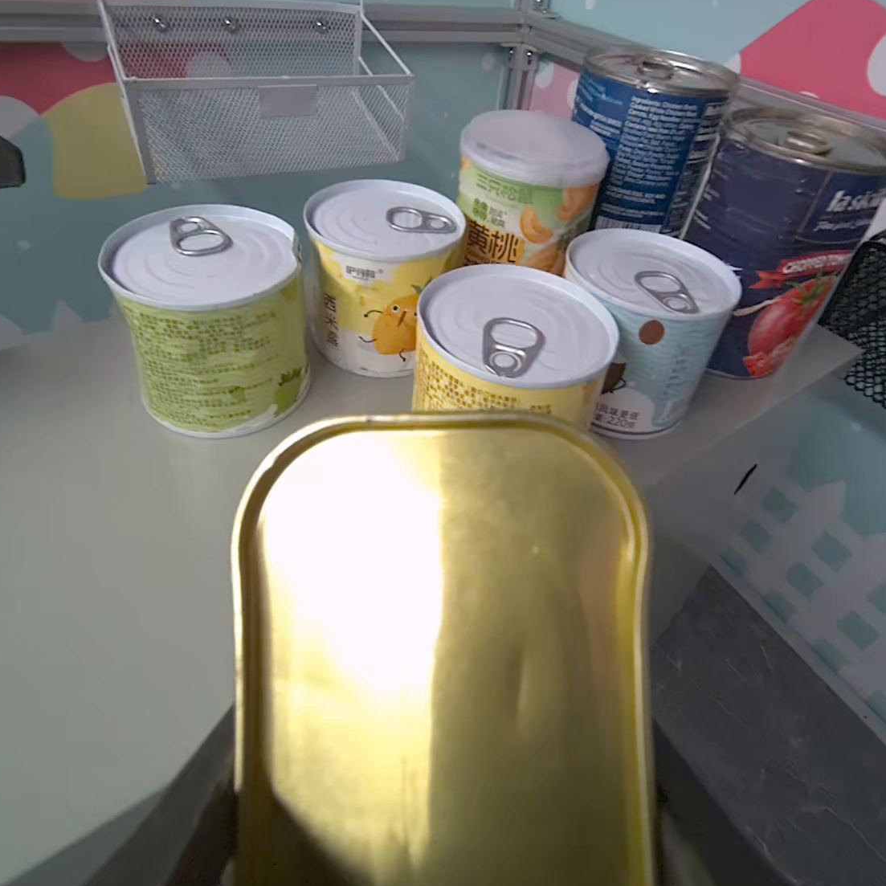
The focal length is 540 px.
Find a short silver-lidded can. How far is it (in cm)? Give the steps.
Location: (668, 291)
Endpoints: (643, 232), (678, 423)
Size in pixels = √((678 − 643)² + (423 − 232)²) = 194 px
Physical size ≈ 8.8 cm
Distance = focal length × physical size / size in pixels = 540 × 8.8 / 194 = 24.5 cm
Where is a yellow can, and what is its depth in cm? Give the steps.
Location: (518, 337)
Endpoints: (418, 333), (615, 353)
Size in pixels = √((615 − 418)² + (353 − 333)²) = 198 px
Physical size ≈ 7.1 cm
Distance = focal length × physical size / size in pixels = 540 × 7.1 / 198 = 19.4 cm
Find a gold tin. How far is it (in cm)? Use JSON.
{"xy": [443, 692], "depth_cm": 6.6}
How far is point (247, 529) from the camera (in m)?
0.074
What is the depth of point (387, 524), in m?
0.071
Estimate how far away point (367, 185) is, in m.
0.276
